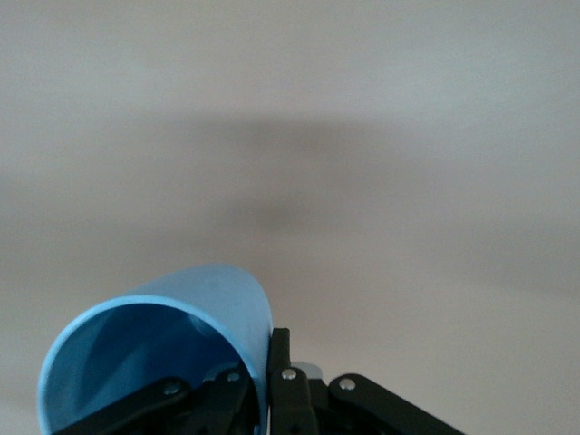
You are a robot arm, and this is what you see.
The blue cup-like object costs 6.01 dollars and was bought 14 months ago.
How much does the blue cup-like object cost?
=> 6.01 dollars
Pick the farther one: the cup at x=172, y=340 or the surface at x=403, y=295.
=> surface at x=403, y=295
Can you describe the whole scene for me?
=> A light blue, open-ended cup-like object is held by a black gripper in the lower left of the view. One of the gripper's fingers reaches inside it and another is on the outside. Behind it is a plain, pale greyish surface with soft, blurry shadows.
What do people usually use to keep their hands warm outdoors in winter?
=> Gloves or mittens
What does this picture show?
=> It shows a black gripper holding a light blue cup-like object in front of a plain, pale surface.
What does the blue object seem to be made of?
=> It looks like it is made of plastic.
